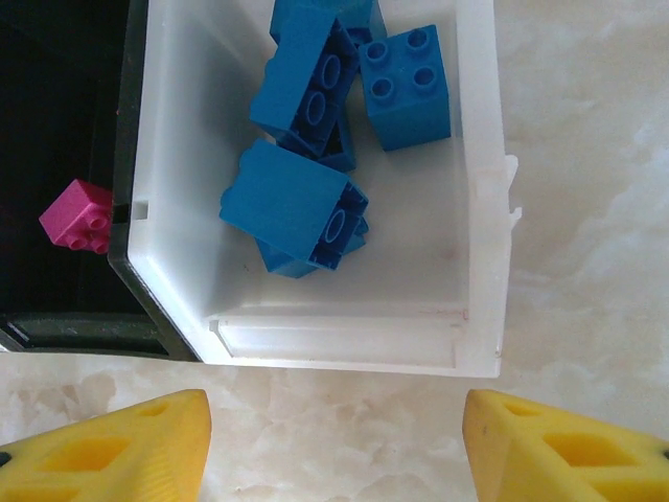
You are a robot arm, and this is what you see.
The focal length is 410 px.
Of the point at (81, 228) and the point at (555, 468), the shallower in depth is the point at (555, 468).
In camera coordinates, the point at (431, 222) has a depth of 7 in.
The point at (555, 468) and the point at (346, 143) sit about 6 in from each other.
The range from the camera to the point at (331, 471) is 7 in.
Straight-line distance, the point at (53, 116) to the point at (331, 471): 9 in.
The estimated distance from the point at (281, 253) to the point at (81, 228) is 5 in.
From the viewpoint of this photo, the point at (281, 253) is 7 in away.
Comparing how far the point at (53, 116) and the point at (346, 143) are from the camera, the farther is the point at (53, 116).
